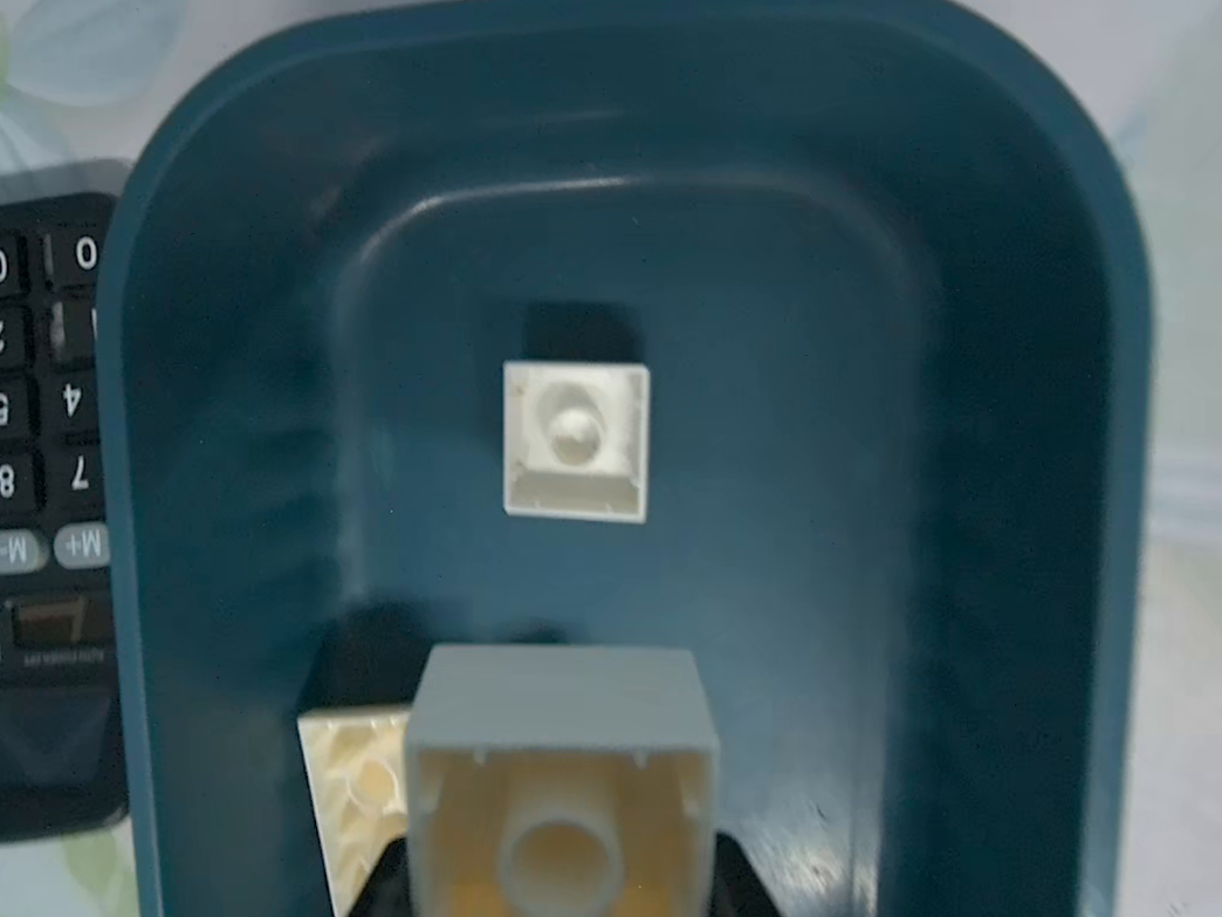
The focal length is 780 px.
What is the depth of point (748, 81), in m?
0.139
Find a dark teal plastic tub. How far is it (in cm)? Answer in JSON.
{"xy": [776, 186], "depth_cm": 17.3}
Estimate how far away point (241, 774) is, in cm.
17.3
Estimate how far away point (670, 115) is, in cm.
15.7
